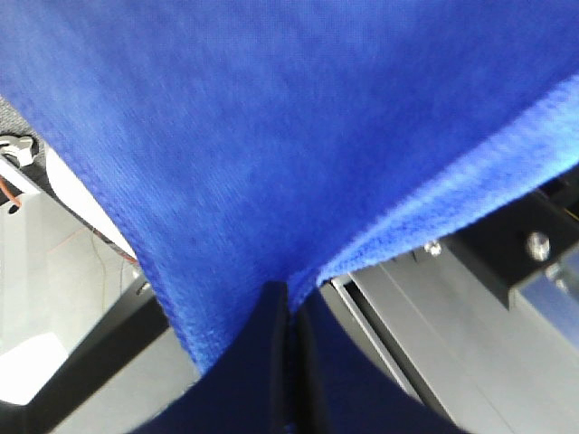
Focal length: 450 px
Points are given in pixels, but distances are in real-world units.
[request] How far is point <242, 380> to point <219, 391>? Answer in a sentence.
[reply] The vector from point <242, 380> to point <219, 391> has a length of 0.5 cm.
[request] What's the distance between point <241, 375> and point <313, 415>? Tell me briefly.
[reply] Straight-line distance, point <241, 375> to point <313, 415>: 1.5 cm.
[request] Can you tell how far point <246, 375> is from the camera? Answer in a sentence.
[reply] Point <246, 375> has a depth from the camera of 7.5 cm.
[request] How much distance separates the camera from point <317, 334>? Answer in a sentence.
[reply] Measured from the camera, point <317, 334> is 8.9 cm away.
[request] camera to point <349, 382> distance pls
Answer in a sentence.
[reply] From the viewpoint of this photo, point <349, 382> is 7.3 cm away.
